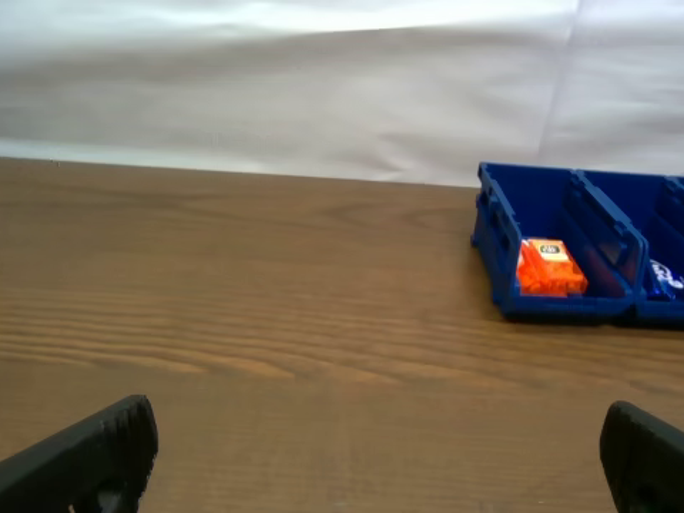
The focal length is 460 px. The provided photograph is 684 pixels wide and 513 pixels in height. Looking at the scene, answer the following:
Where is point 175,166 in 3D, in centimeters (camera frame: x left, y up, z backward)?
(21.1, 11.5, -60.1)

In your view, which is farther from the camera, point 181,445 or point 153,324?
point 153,324

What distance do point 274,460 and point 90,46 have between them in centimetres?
51.0

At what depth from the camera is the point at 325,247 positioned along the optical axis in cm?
46.1

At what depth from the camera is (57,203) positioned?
51.6 centimetres

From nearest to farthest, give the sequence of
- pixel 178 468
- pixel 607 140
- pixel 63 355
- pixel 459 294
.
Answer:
pixel 178 468 < pixel 63 355 < pixel 459 294 < pixel 607 140

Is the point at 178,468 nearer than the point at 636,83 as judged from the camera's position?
Yes

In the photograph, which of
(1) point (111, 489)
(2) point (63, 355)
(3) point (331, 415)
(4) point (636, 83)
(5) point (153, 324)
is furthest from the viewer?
(4) point (636, 83)

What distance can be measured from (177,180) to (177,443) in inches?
15.02

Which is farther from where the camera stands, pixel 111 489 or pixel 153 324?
pixel 153 324

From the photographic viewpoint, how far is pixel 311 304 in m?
0.384

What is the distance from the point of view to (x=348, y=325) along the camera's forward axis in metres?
0.363

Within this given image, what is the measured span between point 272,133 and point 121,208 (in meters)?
0.191

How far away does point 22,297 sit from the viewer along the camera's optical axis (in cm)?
38.1

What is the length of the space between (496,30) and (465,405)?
1.308 feet

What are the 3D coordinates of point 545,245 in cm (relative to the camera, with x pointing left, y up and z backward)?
(-17.9, 0.9, -39.6)

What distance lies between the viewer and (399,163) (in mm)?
576

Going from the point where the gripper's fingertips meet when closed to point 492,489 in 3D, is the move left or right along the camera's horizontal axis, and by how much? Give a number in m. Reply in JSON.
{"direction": "right", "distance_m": 0.078}

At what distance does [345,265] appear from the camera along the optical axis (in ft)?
1.424

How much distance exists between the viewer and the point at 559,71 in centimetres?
50.4

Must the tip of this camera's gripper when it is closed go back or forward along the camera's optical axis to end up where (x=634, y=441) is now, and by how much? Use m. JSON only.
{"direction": "back", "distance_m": 0.020}

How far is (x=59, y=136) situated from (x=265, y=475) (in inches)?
21.02

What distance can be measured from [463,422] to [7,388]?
11.45 inches

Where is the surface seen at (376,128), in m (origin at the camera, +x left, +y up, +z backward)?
(-0.043, 0.154, -0.555)

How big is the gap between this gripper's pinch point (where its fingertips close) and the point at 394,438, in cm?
19.8

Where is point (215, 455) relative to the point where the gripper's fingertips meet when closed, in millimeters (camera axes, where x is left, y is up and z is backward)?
(78, -77, -170)

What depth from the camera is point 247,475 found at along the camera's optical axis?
0.257m
